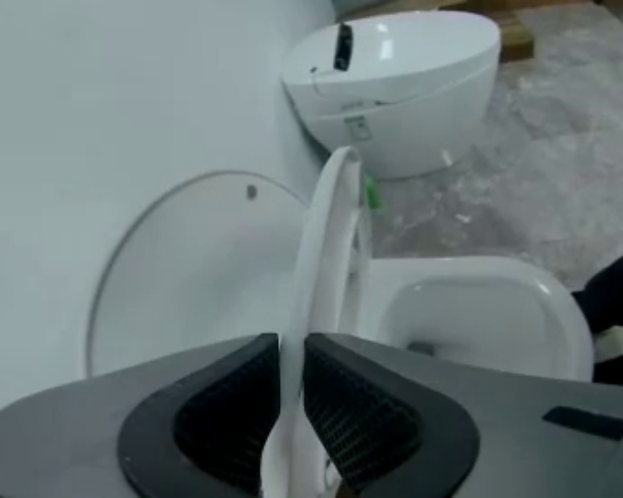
How far is the surface at (438, 249) to the surface at (178, 41) in centimeters? Leave out the unit. Answer: 87.6
Camera-to-surface at (499, 151) range in centimeters? Leave out the unit. Answer: 83.3
Length of the straight line joining the surface at (59, 35) and the surface at (422, 2) in centimeters? Leave out the unit. Answer: 156.2
Please compare the surface at (105, 345) and the surface at (438, 249) and say which is nearer to the camera. Answer: surface at (105, 345)
I'm checking: the surface at (422, 2) further than 50 centimetres from the camera? Write 1 for yes and 0 for no. Answer: 1
